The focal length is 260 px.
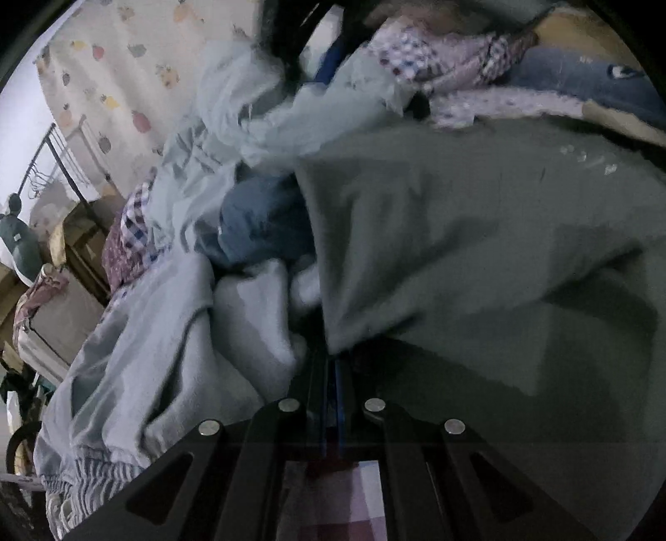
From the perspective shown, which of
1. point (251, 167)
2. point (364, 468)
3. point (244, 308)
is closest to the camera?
point (364, 468)

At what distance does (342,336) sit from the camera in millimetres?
113

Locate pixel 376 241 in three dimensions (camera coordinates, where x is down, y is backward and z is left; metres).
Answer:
(-0.023, -0.122, -0.024)

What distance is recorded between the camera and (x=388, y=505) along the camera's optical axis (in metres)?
0.044

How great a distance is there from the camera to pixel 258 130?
1.007 ft

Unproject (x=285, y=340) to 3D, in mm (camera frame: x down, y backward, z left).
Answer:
(23, -113, 19)

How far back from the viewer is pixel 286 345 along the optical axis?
11.2cm

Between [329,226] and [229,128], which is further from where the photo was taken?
[229,128]

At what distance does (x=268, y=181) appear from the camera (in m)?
0.160

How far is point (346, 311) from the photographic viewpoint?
113 mm

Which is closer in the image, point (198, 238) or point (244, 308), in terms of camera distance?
point (244, 308)

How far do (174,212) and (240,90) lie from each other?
0.273 meters

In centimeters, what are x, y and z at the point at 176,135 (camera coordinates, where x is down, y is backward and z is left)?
(-36.8, -45.3, 36.4)

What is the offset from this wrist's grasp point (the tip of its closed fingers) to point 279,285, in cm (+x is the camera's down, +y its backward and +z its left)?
(-3.7, -1.4, 2.8)

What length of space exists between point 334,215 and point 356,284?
0.041 meters

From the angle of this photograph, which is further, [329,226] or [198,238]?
[198,238]

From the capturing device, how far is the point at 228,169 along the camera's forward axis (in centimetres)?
32.6

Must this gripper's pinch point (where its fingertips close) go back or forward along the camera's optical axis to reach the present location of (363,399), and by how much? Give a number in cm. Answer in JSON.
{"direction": "back", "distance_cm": 4.6}

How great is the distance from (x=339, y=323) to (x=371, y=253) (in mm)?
36

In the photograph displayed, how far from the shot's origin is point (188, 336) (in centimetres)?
11.2

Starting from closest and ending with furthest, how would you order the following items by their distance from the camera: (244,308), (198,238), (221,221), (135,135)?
1. (244,308)
2. (221,221)
3. (198,238)
4. (135,135)

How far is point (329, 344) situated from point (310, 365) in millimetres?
13

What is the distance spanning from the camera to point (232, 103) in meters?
0.303

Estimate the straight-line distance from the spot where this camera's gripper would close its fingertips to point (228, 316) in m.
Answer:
0.060

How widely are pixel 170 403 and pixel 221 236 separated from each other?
163 millimetres

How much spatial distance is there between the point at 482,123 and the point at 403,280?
370 millimetres

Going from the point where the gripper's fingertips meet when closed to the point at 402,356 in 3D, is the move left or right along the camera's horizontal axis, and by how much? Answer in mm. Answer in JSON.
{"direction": "right", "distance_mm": 38}
